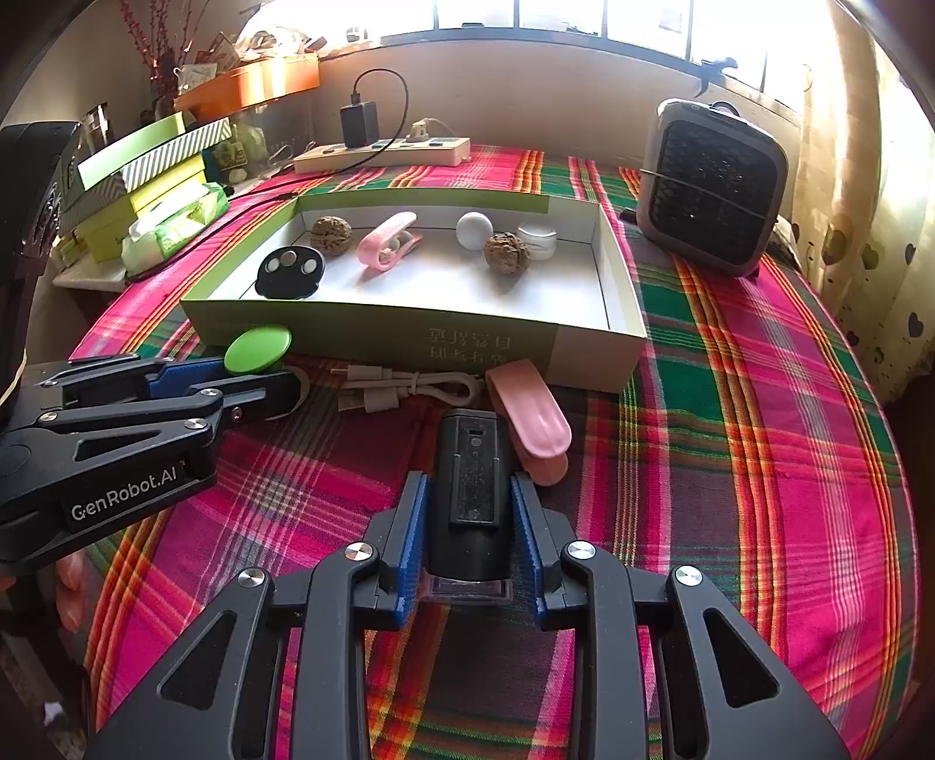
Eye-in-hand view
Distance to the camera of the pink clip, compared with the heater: closer.
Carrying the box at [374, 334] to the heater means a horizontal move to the right in the frame.
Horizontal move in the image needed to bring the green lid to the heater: right.
